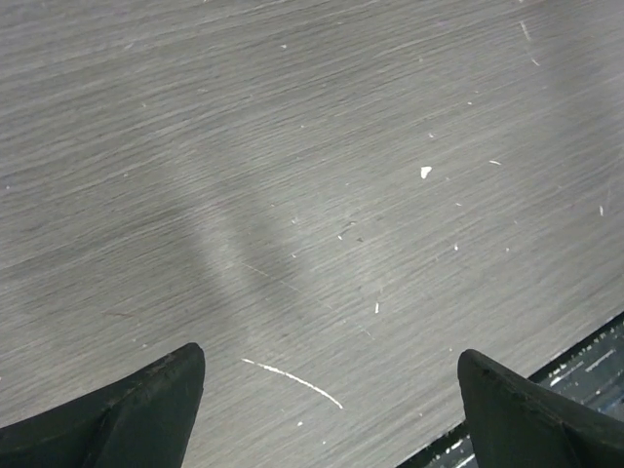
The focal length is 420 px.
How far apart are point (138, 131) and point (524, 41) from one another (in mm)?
269

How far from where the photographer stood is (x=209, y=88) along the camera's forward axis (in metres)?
0.24

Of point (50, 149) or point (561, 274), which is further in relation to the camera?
point (561, 274)

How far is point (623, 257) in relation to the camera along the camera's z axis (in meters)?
0.34

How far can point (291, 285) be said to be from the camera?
0.26 m

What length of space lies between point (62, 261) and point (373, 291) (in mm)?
179

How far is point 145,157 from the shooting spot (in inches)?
9.15

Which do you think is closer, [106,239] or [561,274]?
[106,239]

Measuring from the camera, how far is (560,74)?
0.31 meters

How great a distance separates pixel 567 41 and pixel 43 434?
1.248 ft

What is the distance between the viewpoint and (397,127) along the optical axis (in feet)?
0.89

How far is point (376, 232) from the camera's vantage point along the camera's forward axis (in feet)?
0.89

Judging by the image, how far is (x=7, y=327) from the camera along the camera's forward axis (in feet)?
0.72

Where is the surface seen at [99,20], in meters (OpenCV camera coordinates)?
(-0.109, -0.110, 0.223)

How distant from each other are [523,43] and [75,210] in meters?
0.31

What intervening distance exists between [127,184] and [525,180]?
266 millimetres

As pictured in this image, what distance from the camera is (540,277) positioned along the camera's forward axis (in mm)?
312

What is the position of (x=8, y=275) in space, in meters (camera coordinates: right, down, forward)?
(-0.152, 0.021, 0.219)

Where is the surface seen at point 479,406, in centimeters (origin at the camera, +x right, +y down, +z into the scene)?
(4.1, 4.2, 10.0)

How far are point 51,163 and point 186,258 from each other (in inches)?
3.24
